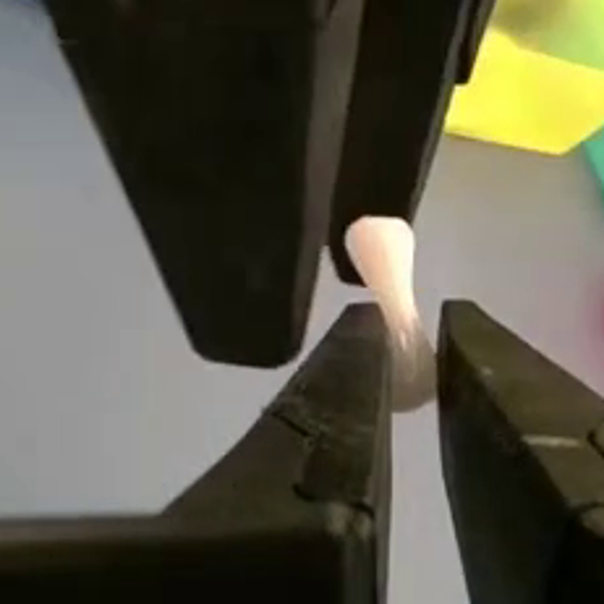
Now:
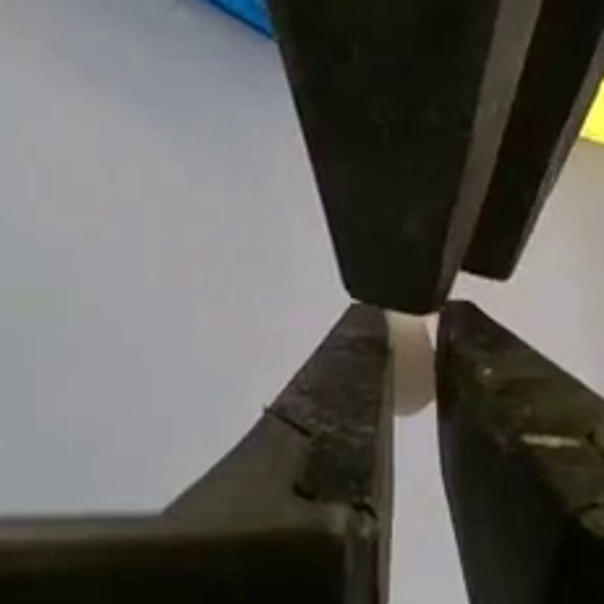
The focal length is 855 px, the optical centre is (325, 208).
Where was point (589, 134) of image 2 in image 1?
[467, 133]
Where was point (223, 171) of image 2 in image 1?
[90, 192]
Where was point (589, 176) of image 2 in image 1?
[468, 174]
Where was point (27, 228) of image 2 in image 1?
out of view
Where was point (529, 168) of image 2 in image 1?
moved
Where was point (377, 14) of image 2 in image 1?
moved
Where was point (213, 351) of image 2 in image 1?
[82, 380]
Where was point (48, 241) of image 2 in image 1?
out of view
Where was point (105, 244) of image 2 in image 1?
out of view
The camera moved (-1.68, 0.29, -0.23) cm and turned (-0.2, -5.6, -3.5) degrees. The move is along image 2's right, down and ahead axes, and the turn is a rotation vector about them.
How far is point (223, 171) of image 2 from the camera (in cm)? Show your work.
Same point in image 1: (90, 192)
Lens distortion: small
Without the rotation = (90, 192) rotated by (0.2, 5.6, 3.5) degrees = (179, 178)
Disparity in x = 179 − 223 = -44 px
Pixels from centre = 179 − 325 = -146 px
Depth = (focal length × move right − pixels from centre × move ahead) ÷ disparity = (855 × (-1.68) − (-146) × (-0.23)) ÷ (-44) = (-1436.4 − 33.58) ÷ (-44) = -1469.98 ÷ (-44) = 33.4 cm
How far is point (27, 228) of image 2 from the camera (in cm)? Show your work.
Same point in image 1: out of view, so can't triangulate
Estimated depth ≈ 28.0 cm
